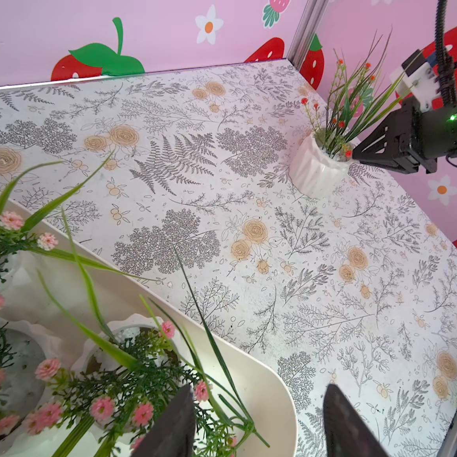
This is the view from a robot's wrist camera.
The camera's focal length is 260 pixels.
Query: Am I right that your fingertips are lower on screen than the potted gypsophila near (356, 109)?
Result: yes
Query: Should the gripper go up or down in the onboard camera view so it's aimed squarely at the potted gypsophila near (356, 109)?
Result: up
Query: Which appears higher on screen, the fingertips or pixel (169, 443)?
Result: the fingertips
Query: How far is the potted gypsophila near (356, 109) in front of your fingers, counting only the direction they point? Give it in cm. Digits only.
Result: 37.6
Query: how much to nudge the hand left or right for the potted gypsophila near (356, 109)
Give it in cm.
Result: right 14.1
